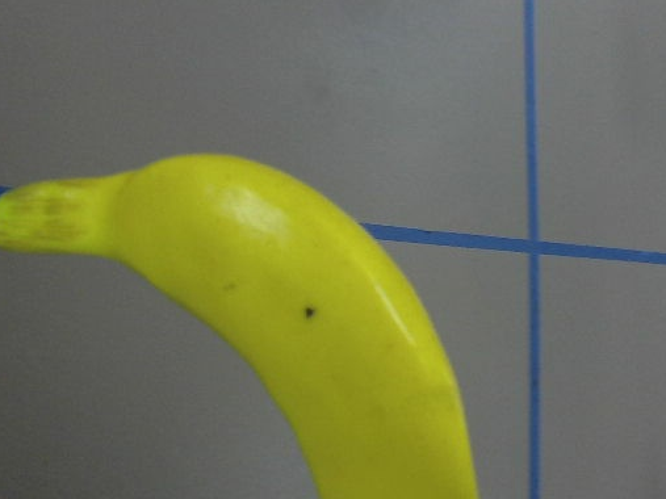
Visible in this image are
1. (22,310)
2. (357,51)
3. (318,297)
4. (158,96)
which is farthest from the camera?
(357,51)

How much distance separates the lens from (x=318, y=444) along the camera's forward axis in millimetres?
120

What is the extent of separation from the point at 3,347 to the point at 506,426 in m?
0.334

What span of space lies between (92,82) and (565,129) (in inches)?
13.91

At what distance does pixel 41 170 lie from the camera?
13.09 inches

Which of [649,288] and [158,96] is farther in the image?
[649,288]

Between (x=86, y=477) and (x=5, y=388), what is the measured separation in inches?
2.50

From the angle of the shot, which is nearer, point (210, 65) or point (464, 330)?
point (210, 65)

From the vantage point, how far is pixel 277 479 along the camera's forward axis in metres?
0.376

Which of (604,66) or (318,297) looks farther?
(604,66)

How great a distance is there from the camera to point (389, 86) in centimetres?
42.3

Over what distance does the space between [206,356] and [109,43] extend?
186mm

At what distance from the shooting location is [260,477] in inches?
14.63

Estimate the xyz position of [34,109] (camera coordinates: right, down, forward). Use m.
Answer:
(-0.158, -0.074, 0.332)

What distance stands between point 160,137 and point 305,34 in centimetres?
11.8

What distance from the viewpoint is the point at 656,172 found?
531mm

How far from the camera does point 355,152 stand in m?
0.409

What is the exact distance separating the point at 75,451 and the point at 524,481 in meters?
0.313

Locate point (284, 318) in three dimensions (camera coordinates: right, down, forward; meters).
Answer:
(-0.009, 0.013, 0.117)

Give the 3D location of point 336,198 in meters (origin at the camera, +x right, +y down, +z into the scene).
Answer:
(0.003, -0.033, 0.402)

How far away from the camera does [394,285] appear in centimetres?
12.2

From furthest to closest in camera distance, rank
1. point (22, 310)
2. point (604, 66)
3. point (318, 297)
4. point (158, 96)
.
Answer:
point (604, 66) → point (158, 96) → point (22, 310) → point (318, 297)

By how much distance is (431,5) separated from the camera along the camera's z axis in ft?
1.445
